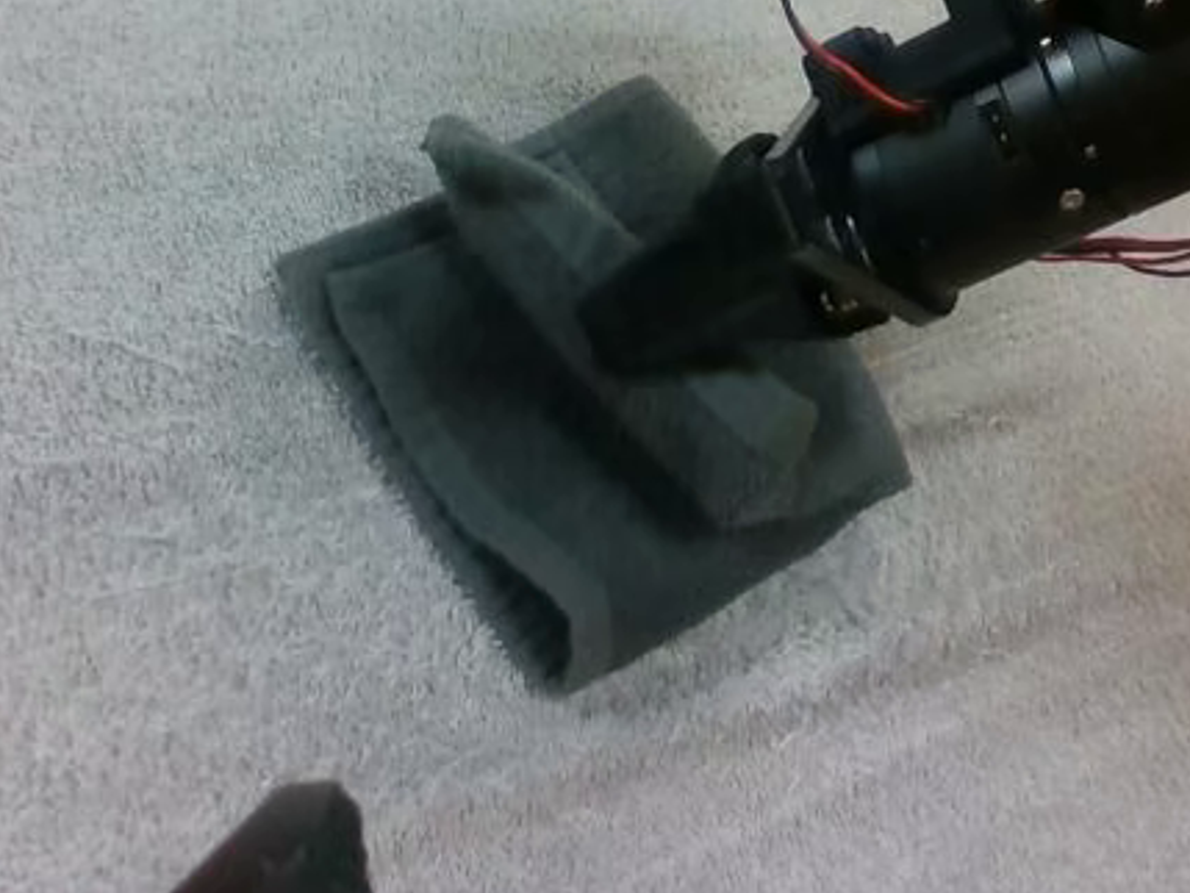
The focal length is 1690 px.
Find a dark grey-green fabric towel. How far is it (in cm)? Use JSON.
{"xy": [603, 506], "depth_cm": 40.0}
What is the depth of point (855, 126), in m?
0.337
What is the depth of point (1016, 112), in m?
0.320
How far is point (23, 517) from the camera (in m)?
0.344
